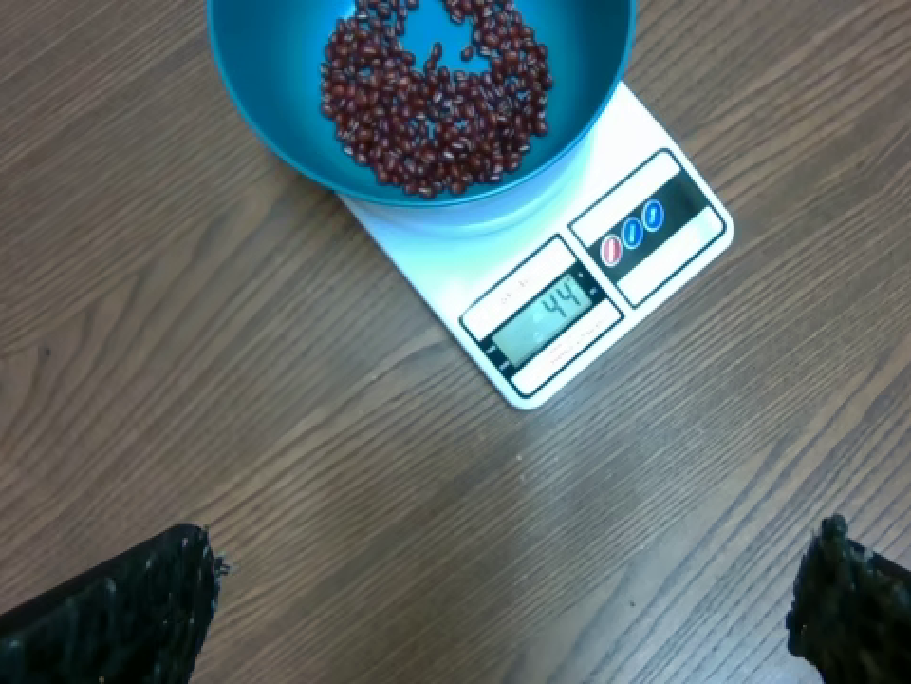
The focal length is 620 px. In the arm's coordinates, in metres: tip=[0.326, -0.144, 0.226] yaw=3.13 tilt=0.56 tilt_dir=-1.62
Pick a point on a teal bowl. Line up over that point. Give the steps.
Teal bowl: pixel (259, 76)
Going straight down, the gripper lands at: (503, 454)
Gap right in the picture ≈ -0.104 m
Gap up in the picture ≈ 0.161 m
Picture right, in the arm's axes = (cos(yaw), sin(yaw)) = (cos(3.13), sin(3.13)) = (-1.000, 0.012)
Picture up, in the arm's axes = (-sin(yaw), cos(yaw)) = (-0.012, -1.000)
Move = gap right × picture right + gap up × picture up = -0.104 × (-1.000, 0.012) + 0.161 × (-0.012, -1.000) = (0.102, -0.162) m
Goal = tip + move = (0.326, -0.144) + (0.102, -0.162) = (0.428, -0.306) m
Length of the move = √(0.102² + (-0.162)²) = 0.191 m
Lined up before moving (within 0.02 m)? 0.191 ≥ 0.02, so no
